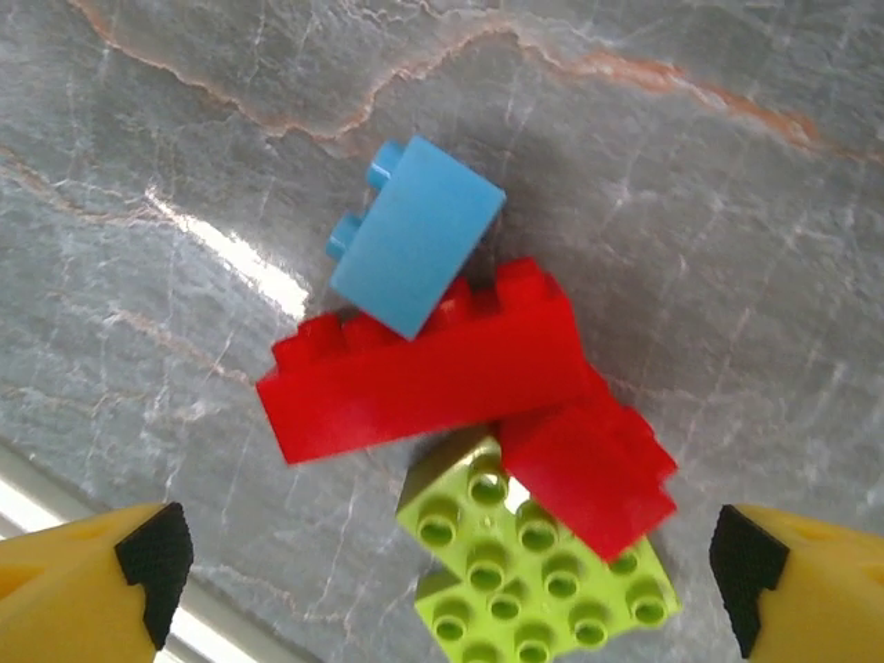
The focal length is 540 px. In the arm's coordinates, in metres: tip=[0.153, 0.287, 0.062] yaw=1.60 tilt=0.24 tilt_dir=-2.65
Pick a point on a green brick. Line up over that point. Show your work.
Green brick: pixel (522, 594)
Going straight down, the gripper lands at: (463, 452)
Gap right in the image ~ 0.016 m
Gap up in the image ~ -0.044 m
Image right, in the arm's axes = (cos(yaw), sin(yaw)) = (cos(1.60), sin(1.60)) = (-0.029, 1.000)
Image up, in the arm's axes = (-sin(yaw), cos(yaw)) = (-1.000, -0.029)
Move = gap right * image right + gap up * image up = 0.016 * (-0.029, 1.000) + (-0.044) * (-1.000, -0.029) = (0.044, 0.017) m
New position = tip + move = (0.153, 0.287) + (0.044, 0.017) = (0.197, 0.304) m
Length of the move = sqrt(0.044**2 + 0.017**2) = 0.047 m
Lined up to begin with (within 0.02 m)? 0.047 >= 0.02, so no
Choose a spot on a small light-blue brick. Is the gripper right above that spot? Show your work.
Small light-blue brick: pixel (401, 256)
Going straight down, the gripper lands at: (463, 452)
Gap right in the image ~ -0.011 m
Gap up in the image ~ 0.045 m
Image right, in the arm's axes = (cos(yaw), sin(yaw)) = (cos(1.60), sin(1.60)) = (-0.029, 1.000)
Image up, in the arm's axes = (-sin(yaw), cos(yaw)) = (-1.000, -0.029)
Move = gap right * image right + gap up * image up = -0.011 * (-0.029, 1.000) + 0.045 * (-1.000, -0.029) = (-0.045, -0.012) m
New position = tip + move = (0.153, 0.287) + (-0.045, -0.012) = (0.108, 0.275) m
Length of the move = sqrt((-0.045)**2 + (-0.012)**2) = 0.047 m
Lined up (within 0.02 m)? 0.047 >= 0.02, so no
